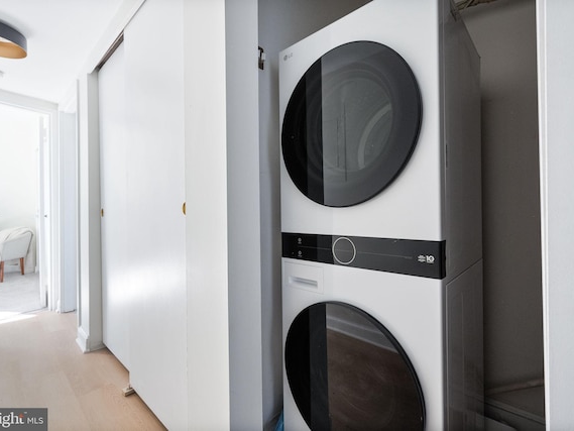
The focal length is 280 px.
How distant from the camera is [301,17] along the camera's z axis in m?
1.21

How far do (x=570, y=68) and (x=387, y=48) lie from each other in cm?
44

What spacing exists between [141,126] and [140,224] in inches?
19.3

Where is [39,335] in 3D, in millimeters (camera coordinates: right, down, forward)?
(-1997, 973, 2414)

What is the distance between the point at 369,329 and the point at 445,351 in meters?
0.18

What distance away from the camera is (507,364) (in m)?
1.18

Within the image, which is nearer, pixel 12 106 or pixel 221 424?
pixel 221 424

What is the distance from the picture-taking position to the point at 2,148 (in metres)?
4.87

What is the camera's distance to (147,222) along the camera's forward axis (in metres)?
1.42

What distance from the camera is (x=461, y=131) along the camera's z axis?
2.75 ft

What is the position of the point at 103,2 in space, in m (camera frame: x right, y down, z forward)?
(-0.95, -1.10, 1.52)

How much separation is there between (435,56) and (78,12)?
1895 millimetres

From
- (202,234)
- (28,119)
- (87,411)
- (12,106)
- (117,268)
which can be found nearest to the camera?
(202,234)

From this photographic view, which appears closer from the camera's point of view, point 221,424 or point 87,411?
point 221,424

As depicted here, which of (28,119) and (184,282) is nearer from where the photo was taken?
(184,282)

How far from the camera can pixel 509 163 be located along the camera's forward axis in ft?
3.89

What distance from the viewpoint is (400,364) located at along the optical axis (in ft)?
2.32

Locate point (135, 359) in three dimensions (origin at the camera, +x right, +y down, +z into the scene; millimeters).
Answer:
(-797, 764, 1552)

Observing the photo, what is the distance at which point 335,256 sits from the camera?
833 mm

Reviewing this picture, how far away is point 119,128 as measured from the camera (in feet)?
5.79

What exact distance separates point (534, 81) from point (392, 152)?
95 cm

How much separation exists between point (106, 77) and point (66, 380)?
1.90 metres

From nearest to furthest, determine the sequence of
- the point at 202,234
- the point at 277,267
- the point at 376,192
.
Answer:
the point at 376,192 < the point at 202,234 < the point at 277,267
